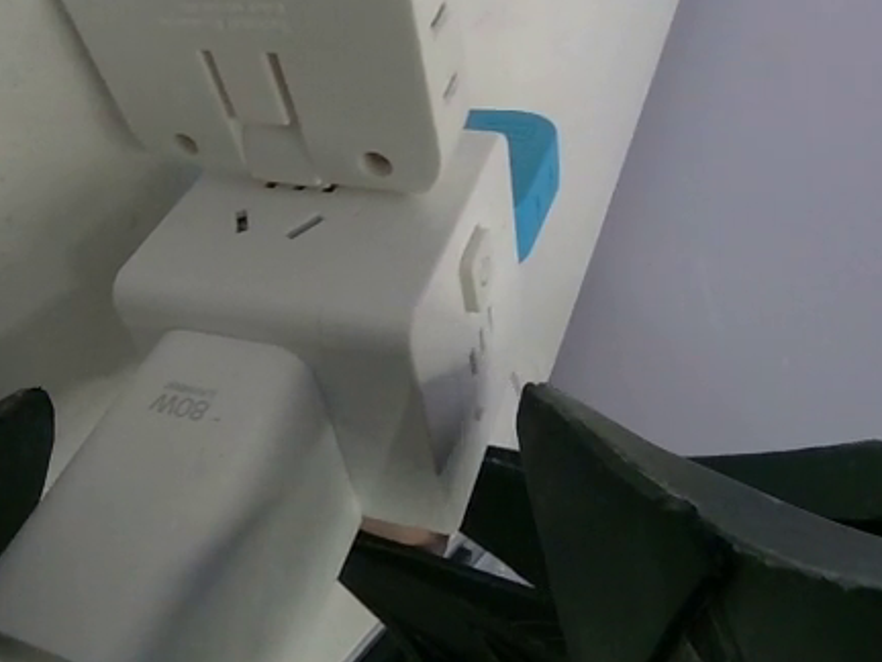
Suppose a sheet of paper hides the photo's right half. Would most of the white charger be hidden? Answer: no
Someone facing the camera is told to glance toward the white charger. With 12 o'clock straight ahead, should they glance nearer 3 o'clock or 9 o'clock? Answer: 3 o'clock
If this photo were rotated 180 degrees, which would then sit nearer the top edge, the square white adapter or the white charger? Answer: the white charger
Would panning the wrist camera slightly left bring the square white adapter nearer the image centre? Answer: yes
